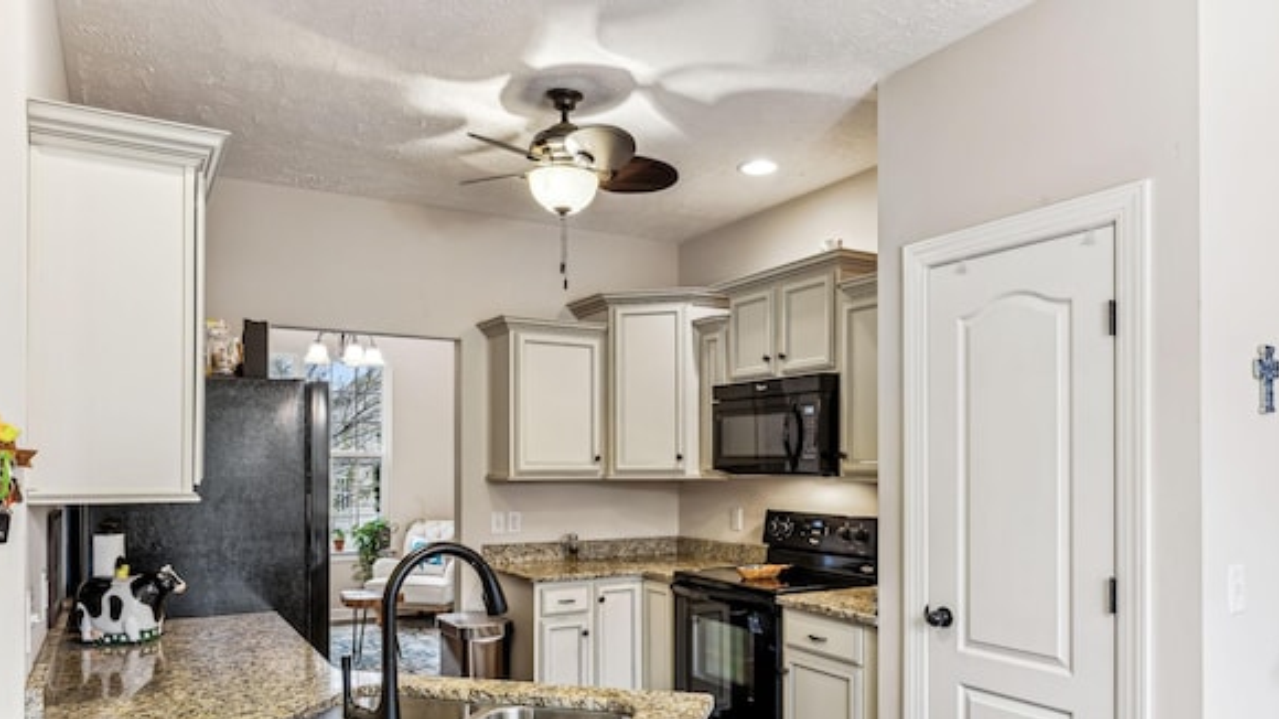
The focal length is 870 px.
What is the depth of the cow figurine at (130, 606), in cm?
256.2
